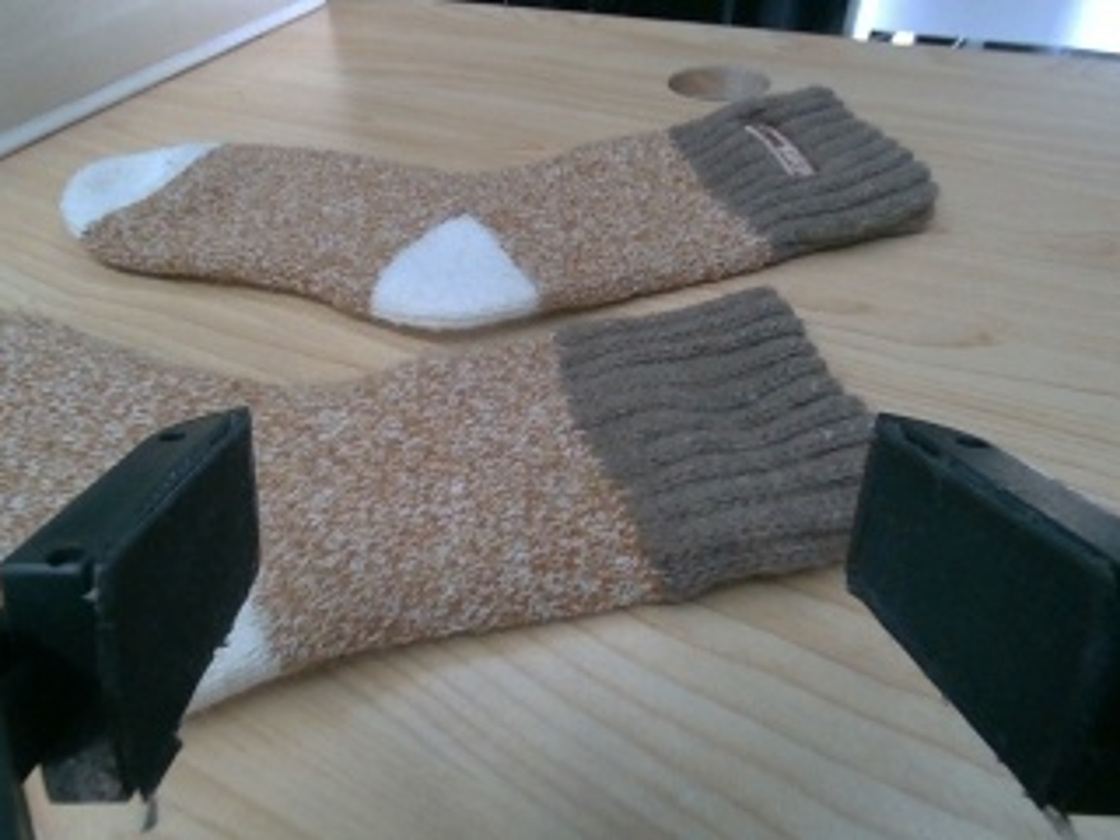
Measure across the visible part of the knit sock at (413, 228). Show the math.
Physical span ≈ 29.6 cm
Opposite edges: (96, 257), (929, 181)
Span in the image = √((929 − 96)² + (257 − 181)²) = 836 px
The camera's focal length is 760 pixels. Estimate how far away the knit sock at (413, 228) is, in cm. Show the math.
Depth = focal length × physical span / span in the image = 760 × 29.6 / 836 = 26.9 cm
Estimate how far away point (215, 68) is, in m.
0.464
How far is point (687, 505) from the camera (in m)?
0.163
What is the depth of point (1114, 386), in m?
0.199
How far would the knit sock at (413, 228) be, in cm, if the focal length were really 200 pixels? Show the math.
Depth = focal length × physical span / span in the image = 200 × 29.6 / 836 = 7.1 cm
